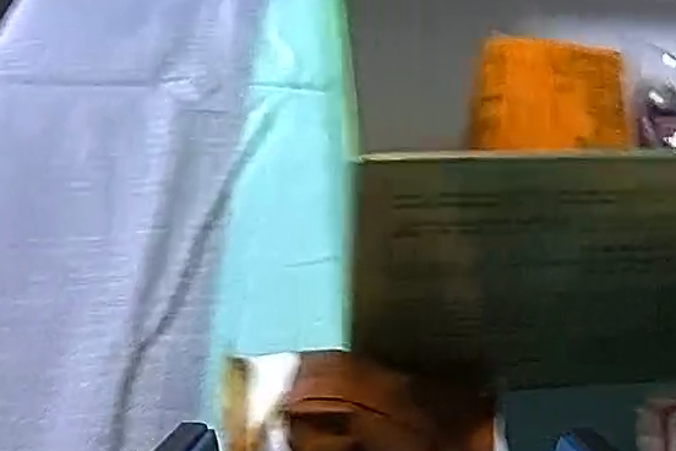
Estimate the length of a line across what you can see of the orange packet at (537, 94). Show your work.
Physical size ≈ 4.2 cm
Edge pixels: (474, 92), (627, 97)
Size in the image = √((627 - 474)² + (97 - 92)²) = 153 px
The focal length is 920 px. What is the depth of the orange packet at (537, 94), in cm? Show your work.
Distance = focal length · physical size / size in the image = 920 · 4.2 / 153 = 25.3 cm
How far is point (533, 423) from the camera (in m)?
0.208
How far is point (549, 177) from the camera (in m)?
0.172
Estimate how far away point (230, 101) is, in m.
0.302
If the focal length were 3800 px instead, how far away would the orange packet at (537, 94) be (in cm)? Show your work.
Distance = focal length · physical size / size in the image = 3800 · 4.2 / 153 = 104.3 cm
